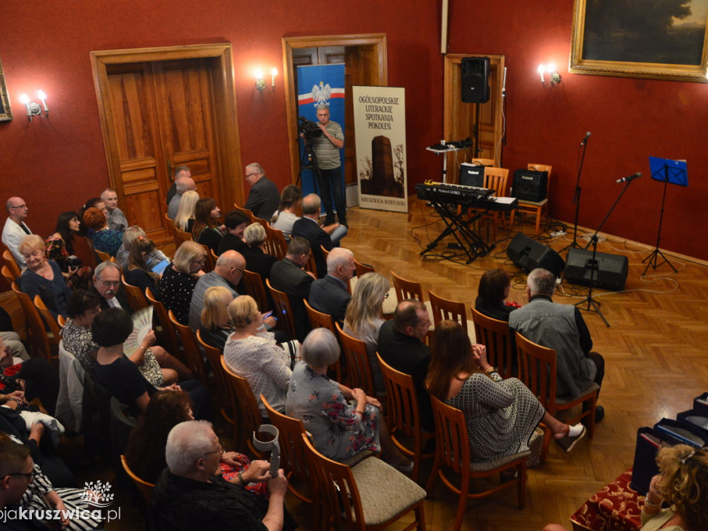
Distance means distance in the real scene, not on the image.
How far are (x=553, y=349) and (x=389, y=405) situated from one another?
1.02 m

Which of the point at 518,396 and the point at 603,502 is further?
the point at 518,396

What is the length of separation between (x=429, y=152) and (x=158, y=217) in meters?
4.28

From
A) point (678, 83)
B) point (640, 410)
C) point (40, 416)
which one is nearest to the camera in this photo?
point (40, 416)

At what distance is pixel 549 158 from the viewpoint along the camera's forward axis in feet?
28.1

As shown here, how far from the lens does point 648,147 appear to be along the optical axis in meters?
7.36

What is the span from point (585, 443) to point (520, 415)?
3.20 feet

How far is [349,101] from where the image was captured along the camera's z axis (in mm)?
9568

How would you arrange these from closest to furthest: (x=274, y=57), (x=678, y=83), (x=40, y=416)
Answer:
(x=40, y=416)
(x=678, y=83)
(x=274, y=57)

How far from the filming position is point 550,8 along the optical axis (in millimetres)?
8019

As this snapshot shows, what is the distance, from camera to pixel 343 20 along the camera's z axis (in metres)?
8.66

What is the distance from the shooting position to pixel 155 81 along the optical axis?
7.63 m

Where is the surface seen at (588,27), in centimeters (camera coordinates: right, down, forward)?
(285, -288, 762)

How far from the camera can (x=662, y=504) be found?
8.51 feet

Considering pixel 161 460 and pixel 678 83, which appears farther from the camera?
pixel 678 83

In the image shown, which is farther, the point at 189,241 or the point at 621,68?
the point at 621,68

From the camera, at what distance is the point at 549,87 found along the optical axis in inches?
327

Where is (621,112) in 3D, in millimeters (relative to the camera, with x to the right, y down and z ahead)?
(3215, -1832, 7535)

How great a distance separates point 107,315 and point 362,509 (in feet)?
5.43

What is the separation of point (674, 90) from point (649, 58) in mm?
472

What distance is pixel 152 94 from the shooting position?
7.65 m

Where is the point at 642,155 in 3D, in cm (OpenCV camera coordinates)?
(343, -130, 745)

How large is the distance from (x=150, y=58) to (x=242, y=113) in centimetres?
136
